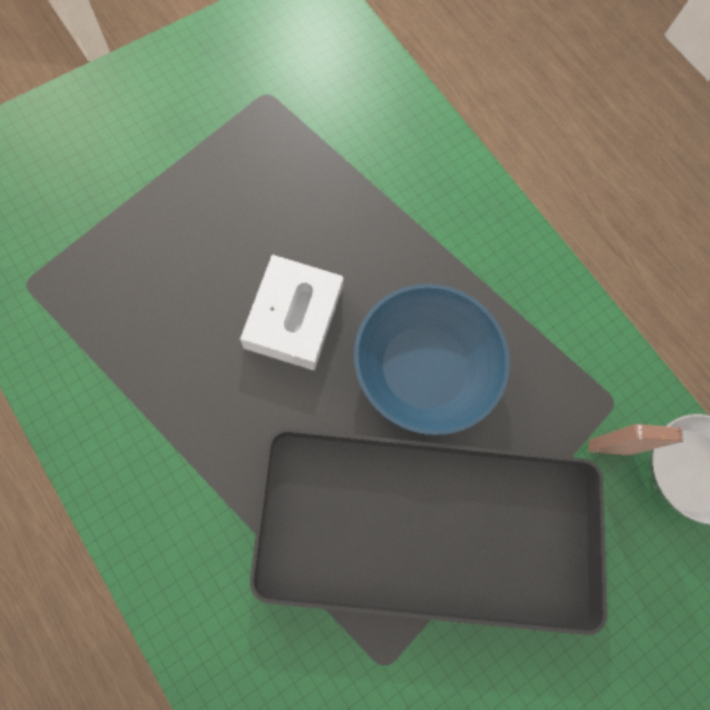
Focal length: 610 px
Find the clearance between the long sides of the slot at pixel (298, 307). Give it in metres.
0.017
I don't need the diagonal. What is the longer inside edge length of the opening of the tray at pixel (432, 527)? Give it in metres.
0.286
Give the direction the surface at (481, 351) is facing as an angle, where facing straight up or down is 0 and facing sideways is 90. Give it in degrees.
48
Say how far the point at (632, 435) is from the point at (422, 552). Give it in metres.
0.199
